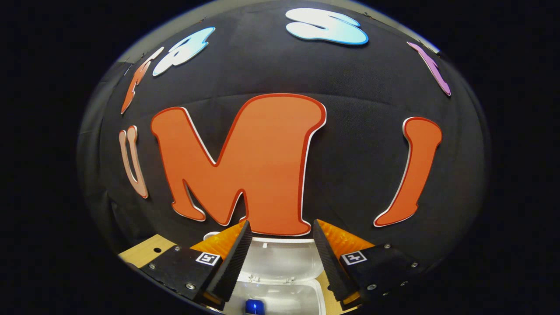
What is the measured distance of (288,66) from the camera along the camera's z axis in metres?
0.18

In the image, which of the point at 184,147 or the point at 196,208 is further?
the point at 196,208

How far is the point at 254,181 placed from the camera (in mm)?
214

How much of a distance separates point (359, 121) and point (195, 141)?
0.892 ft

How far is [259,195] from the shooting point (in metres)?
0.22

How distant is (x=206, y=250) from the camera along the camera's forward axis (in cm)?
7.4

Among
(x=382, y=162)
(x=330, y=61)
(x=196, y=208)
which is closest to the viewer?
(x=330, y=61)

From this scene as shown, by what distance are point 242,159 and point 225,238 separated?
0.13m

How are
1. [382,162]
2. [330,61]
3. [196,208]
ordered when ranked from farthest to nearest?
[196,208] → [382,162] → [330,61]

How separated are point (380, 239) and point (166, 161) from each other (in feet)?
1.89

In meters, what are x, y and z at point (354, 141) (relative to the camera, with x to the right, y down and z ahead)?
(0.115, -0.034, 0.198)

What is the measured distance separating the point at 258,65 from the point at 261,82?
41 millimetres

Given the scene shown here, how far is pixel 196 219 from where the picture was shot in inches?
10.32

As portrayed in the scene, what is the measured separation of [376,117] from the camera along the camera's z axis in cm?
18.4

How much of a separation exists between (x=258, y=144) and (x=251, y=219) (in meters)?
0.16

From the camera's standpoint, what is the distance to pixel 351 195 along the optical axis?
0.22 metres

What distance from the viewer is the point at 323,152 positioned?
205mm

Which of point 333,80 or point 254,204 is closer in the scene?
point 333,80

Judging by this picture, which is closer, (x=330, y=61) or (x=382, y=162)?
(x=330, y=61)

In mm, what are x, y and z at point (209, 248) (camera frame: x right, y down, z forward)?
(-56, 77, 78)

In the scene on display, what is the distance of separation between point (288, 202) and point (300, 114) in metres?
0.15

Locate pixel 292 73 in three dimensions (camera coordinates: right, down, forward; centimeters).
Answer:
(1.8, -15.6, 17.9)

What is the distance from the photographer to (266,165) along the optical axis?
0.20 m
